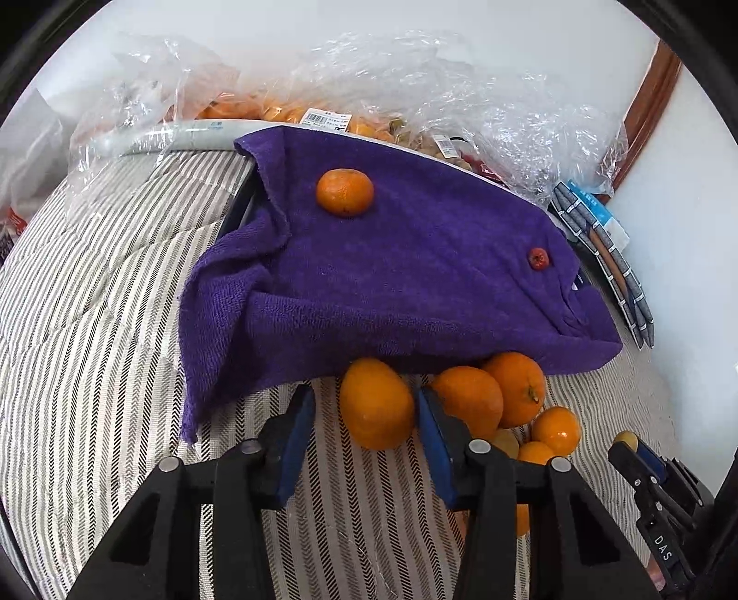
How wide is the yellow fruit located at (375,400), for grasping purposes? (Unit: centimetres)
The yellow fruit located at (375,400) is approximately 3.0 centimetres in width.

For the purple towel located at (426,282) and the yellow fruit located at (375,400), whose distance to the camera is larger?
Of the purple towel located at (426,282) and the yellow fruit located at (375,400), the one farther from the camera is the purple towel.

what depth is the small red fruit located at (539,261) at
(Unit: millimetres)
The camera sees the small red fruit located at (539,261) at a depth of 242 millimetres.

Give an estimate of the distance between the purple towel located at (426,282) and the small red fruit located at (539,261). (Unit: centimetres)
A string stretched from the purple towel located at (426,282) to the small red fruit located at (539,261) would measure 14.9 centimetres.

